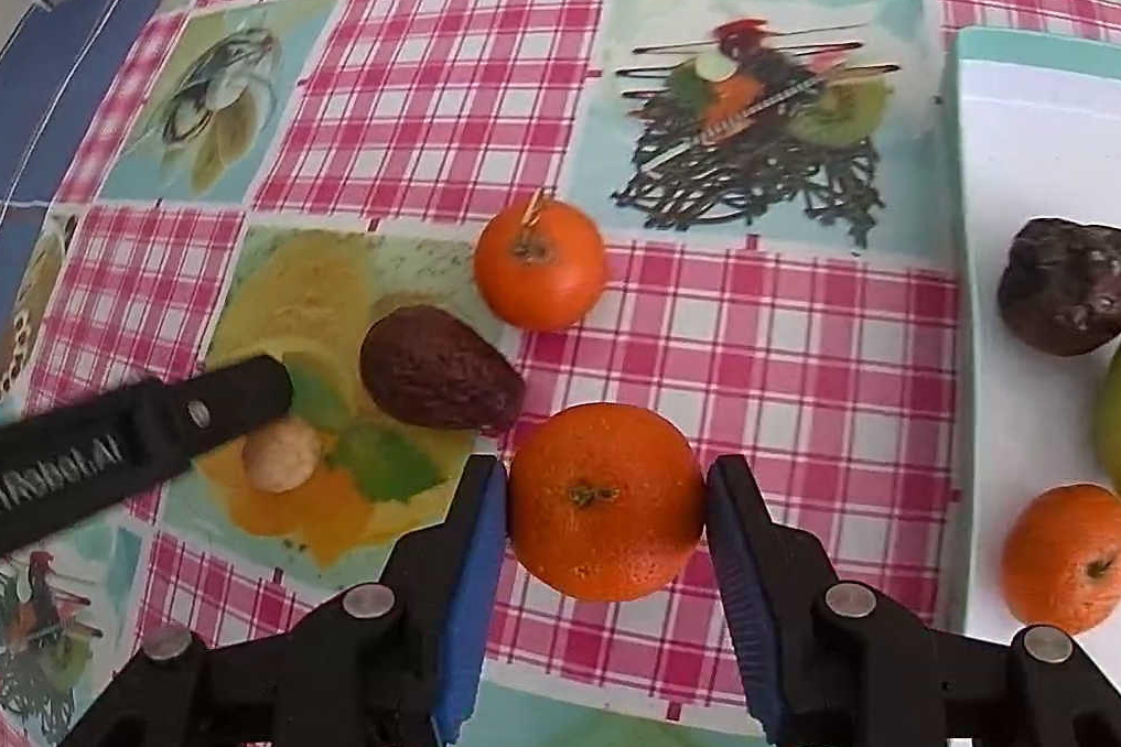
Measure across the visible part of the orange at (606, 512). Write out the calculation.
Real size ≈ 3.6 cm
Opposite edges: (606, 403), (606, 601)
Size in pixels = 601 - 403 = 198 px
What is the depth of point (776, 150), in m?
0.20
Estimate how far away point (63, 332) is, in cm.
23.4
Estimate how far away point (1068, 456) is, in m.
0.14
